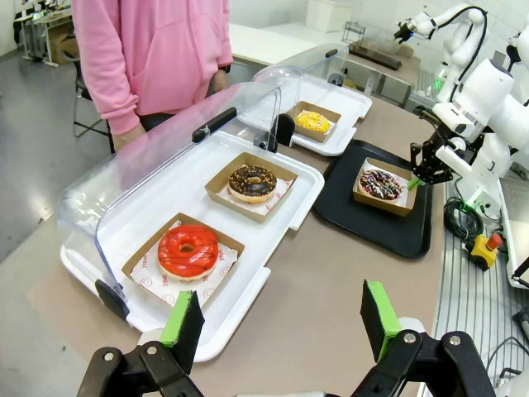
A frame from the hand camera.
[request] In the real world, how wide is the red donut?
[reply] 89 millimeters
[request] Give me the depth of the white tray at x=175, y=190.
[reply] 557 millimeters
[request] Between the red donut at x=188, y=248 and the black tray at x=405, y=235, how far is it?
[reply] 416 millimeters
